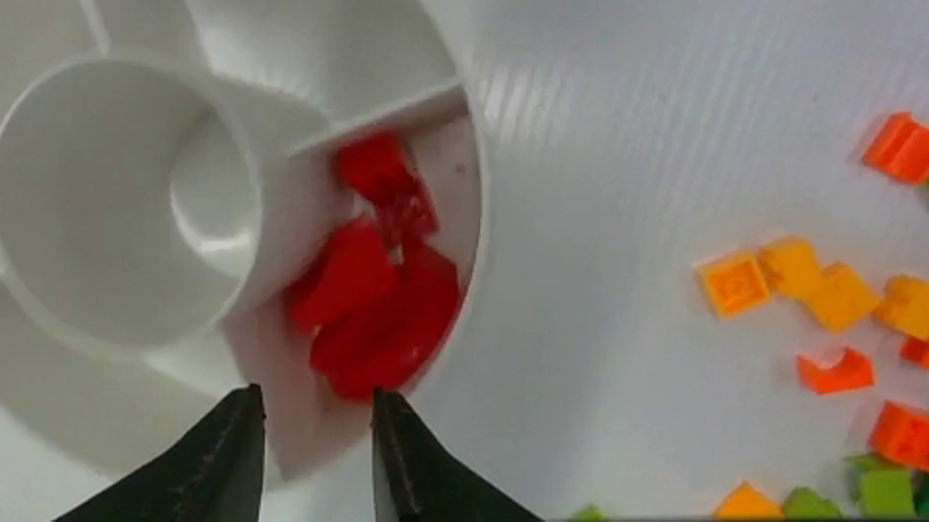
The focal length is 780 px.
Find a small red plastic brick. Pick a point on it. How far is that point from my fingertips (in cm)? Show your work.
Where the fingertips would meet: at (314, 409), depth ≈ 14.9 cm
Small red plastic brick: at (348, 277), depth ≈ 21.4 cm
Forward = object depth - fingertip depth = 21.4 - 14.9 = 6.5 cm
Right of the fingertips ≈ 0.7 cm
Down from the fingertips ≈ -2.8 cm
Straight-line distance = sqrt(forward^2 + right^2 + down^2) = sqrt(6.5^2 + 0.7^2 + (-2.8)^2) = 7.1 cm
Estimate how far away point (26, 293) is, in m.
0.17
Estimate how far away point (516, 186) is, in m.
0.26
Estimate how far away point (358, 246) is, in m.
0.21
